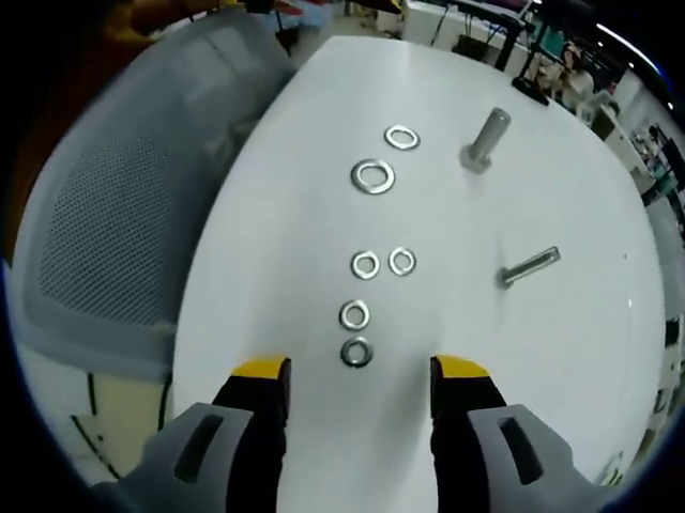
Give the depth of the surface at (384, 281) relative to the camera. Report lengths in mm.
144 mm
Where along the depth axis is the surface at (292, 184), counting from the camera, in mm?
169 mm
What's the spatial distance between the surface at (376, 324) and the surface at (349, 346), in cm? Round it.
2 cm
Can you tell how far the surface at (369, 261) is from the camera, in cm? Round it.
15 cm
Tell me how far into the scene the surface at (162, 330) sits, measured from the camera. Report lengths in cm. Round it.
13 cm
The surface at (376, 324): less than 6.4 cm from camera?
No
